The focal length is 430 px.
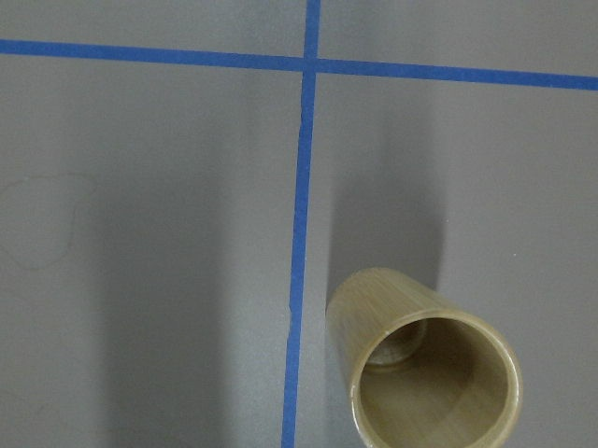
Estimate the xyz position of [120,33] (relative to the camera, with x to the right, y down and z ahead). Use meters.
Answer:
(-0.131, -0.138, 0.314)

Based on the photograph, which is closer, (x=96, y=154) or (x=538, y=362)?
(x=96, y=154)

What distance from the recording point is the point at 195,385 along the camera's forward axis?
0.334 metres

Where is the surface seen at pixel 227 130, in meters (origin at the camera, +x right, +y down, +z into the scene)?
(-0.054, -0.069, 0.321)

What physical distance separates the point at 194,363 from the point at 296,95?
0.715 ft

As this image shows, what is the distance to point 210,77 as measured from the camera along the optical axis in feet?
1.042

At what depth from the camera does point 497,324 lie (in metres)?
0.338

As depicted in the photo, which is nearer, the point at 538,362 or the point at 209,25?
the point at 209,25

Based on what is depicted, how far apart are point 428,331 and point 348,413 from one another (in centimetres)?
9.0

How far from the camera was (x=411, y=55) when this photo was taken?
1.051ft

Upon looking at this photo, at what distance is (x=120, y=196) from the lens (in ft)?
1.057

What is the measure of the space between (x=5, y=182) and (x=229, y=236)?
0.558 feet

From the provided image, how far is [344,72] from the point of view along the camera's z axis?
1.050 feet

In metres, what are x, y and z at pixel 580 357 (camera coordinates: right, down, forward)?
(0.223, 0.108, 0.341)

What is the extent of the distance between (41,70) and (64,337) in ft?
0.655

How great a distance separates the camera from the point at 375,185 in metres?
0.327

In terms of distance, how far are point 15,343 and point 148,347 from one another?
0.331 ft

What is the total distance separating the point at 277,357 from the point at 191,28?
0.254 metres

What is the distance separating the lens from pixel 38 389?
13.04 inches

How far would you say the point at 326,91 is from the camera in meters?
0.321
